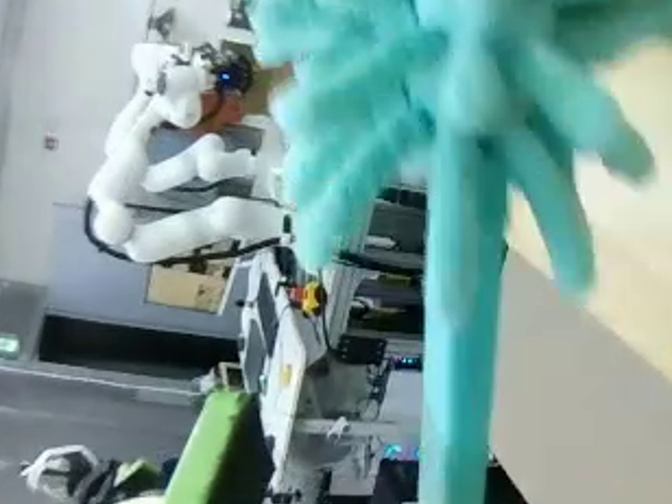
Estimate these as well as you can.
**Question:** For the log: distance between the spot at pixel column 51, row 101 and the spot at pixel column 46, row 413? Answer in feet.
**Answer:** About 7.5 ft.

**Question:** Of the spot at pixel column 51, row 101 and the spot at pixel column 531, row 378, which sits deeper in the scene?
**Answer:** The spot at pixel column 51, row 101.

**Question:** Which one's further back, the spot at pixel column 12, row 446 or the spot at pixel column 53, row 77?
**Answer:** The spot at pixel column 53, row 77.

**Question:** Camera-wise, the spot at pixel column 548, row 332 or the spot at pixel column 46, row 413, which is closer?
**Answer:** The spot at pixel column 548, row 332.

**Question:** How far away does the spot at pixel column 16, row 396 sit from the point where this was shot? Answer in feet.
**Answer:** About 16.2 ft.

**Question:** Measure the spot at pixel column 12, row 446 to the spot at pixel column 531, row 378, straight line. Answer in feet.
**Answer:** About 14.2 ft.

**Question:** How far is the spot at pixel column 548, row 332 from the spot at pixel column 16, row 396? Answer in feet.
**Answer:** About 15.6 ft.

